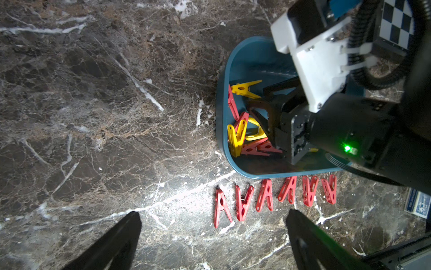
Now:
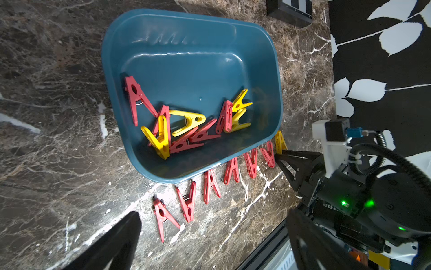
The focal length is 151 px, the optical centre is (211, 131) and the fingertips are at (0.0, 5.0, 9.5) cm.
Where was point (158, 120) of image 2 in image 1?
[239, 123]
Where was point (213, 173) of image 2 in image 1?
[270, 184]
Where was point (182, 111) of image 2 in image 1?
[257, 121]
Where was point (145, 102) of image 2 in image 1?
[232, 106]
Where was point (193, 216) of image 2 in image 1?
[244, 218]
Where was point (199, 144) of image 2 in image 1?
[264, 153]
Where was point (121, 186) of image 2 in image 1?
[198, 167]
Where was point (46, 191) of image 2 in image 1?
[155, 152]
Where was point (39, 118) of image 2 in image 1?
[165, 101]
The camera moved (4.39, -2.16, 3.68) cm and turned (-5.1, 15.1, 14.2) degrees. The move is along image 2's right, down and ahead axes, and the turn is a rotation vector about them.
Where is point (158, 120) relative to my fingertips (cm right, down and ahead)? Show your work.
Same point in image 1: (239, 123)
Lens distortion: small
With the camera's turn undone = (239, 123) rotated by (5.1, -15.1, -14.2) degrees = (195, 108)
Disparity in x = 195 - 158 = 37 px
Pixels from centre = 195 - 211 = -16 px
Depth = (focal length * move right - pixels from centre * move ahead) / disparity = (151 * 4.39 - (-16) * 3.68) / 37 = (662.89 - (-58.88)) / 37 = 721.77 / 37 = 19.5 cm
Right of the camera = (x - centre x) * depth / focal length = (158 - 211) * 19.5 / 151 = -6.8 cm
Down from the camera = (y - centre y) * depth / focal length = (120 - 131) * 19.5 / 151 = -1.4 cm
From the fingertips = (right, down, depth) - fingertips = (-6.8, -1.4, 19.5) - (0.0, 5.0, 9.5) = (-6.8, -6.4, 10.0) cm
Between the fingers? no
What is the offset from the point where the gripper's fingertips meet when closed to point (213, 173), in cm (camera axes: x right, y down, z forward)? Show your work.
Same point in image 1: (270, 184)
Lens distortion: small
With the camera's turn undone = (270, 184) rotated by (5.1, -15.1, -14.2) degrees = (235, 156)
Disparity in x = 235 - 213 = 22 px
Pixels from centre = 235 - 211 = 24 px
Depth = (focal length * move right - pixels from centre * move ahead) / disparity = (151 * 4.39 - 24 * 3.68) / 22 = (662.89 - 88.32) / 22 = 574.57 / 22 = 26.1 cm
Right of the camera ~ 0.2 cm
Down from the camera ~ 6.8 cm
From the fingertips = (right, down, depth) - fingertips = (0.2, 6.8, 26.1) - (0.0, 5.0, 9.5) = (0.2, 1.8, 16.6) cm
Between the fingers? no
